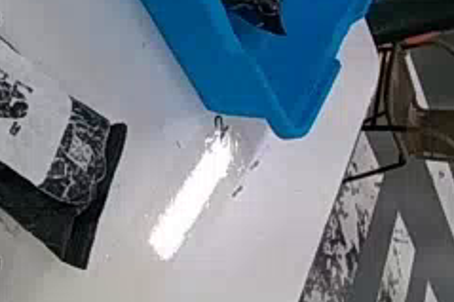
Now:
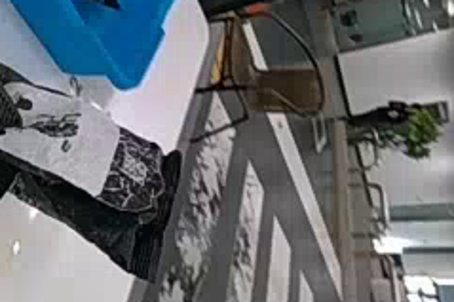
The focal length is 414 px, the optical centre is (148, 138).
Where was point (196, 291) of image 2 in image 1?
out of view
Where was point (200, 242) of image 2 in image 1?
[332, 299]
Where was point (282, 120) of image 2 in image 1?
[444, 169]
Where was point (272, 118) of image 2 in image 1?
[431, 166]
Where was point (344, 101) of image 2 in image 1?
out of view
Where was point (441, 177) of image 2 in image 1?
out of view
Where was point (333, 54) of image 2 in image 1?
out of view
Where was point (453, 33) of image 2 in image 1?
out of view
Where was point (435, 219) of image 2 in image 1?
out of view
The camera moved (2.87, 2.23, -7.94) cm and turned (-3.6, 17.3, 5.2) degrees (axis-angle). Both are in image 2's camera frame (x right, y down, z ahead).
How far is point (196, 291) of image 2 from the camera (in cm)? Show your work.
In image 1: out of view, so can't triangulate
Depth by eye ≈ 221.0 cm
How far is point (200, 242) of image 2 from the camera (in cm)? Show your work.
In image 1: (332, 299)
Lens distortion: small
Without the rotation = (332, 299) rotated by (3.6, -17.3, -5.2) degrees = (205, 248)
Disparity in y = 248 − 242 = 6 px, too small to triangulate
Depth by eye ≈ 234.6 cm
